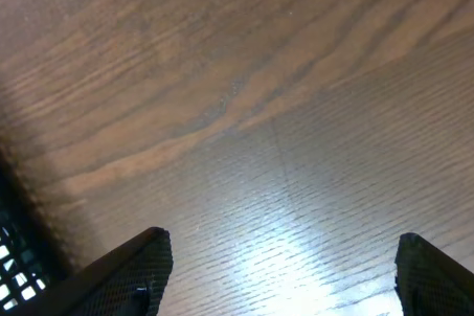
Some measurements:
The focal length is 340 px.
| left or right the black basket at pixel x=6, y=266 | left |
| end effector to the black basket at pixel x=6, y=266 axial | 0.11 m |
